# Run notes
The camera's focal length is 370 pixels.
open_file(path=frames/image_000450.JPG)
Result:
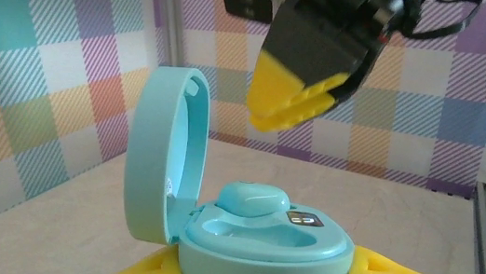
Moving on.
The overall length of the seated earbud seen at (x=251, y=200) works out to 1.9 centimetres.
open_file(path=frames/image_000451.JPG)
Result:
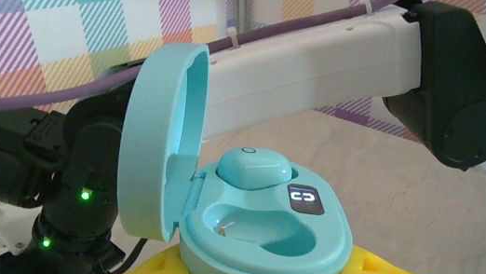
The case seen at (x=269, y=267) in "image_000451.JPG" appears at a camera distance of 6.6 centimetres.
